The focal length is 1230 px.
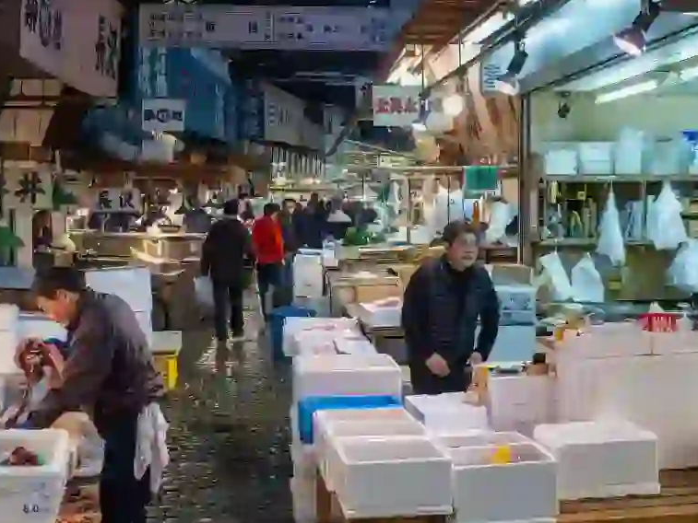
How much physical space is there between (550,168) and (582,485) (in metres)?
5.91

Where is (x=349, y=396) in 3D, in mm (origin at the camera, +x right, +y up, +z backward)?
(5, -658, -5974)

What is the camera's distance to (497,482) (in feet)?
14.5

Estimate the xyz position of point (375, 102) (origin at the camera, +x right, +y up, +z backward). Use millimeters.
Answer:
(310, 1839, -14228)

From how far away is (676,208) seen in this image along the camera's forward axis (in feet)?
31.9

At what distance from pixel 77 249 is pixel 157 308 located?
147 cm

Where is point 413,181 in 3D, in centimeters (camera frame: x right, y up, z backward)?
(122, 150, -2312)

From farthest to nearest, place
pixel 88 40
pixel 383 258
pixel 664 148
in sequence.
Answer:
pixel 383 258 → pixel 88 40 → pixel 664 148

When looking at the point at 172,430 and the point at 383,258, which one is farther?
the point at 383,258

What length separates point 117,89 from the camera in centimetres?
1442

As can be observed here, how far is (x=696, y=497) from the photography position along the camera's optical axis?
191 inches

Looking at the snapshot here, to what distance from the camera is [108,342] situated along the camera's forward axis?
614 cm

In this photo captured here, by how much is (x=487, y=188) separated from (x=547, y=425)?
799cm

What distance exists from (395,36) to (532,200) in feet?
7.20

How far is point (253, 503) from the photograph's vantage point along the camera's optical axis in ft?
28.1

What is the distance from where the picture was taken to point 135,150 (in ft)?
56.0

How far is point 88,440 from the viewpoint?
7178 millimetres

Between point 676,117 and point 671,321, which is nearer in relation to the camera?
point 671,321

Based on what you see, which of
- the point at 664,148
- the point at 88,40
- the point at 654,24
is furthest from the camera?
the point at 88,40

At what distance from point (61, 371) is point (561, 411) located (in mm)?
2517

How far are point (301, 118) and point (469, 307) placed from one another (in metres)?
26.6

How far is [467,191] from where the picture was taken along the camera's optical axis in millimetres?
13771
